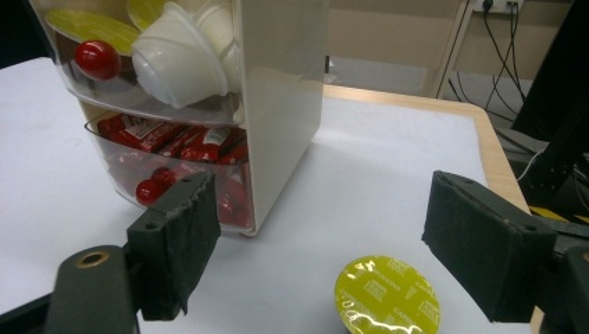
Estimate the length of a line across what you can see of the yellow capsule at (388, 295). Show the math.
True span ≈ 5.2 cm
Opposite edges: (335, 295), (435, 295)
Span in the image = 435 - 335 = 100 px
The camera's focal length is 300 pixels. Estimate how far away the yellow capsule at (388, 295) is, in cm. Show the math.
Depth = focal length × true span / span in the image = 300 × 5.2 / 100 = 15.6 cm
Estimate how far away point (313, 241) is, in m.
0.229
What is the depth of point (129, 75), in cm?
15.6
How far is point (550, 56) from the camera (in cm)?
114.1
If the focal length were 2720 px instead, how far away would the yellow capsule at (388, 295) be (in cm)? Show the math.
Depth = focal length × true span / span in the image = 2720 × 5.2 / 100 = 141.4 cm
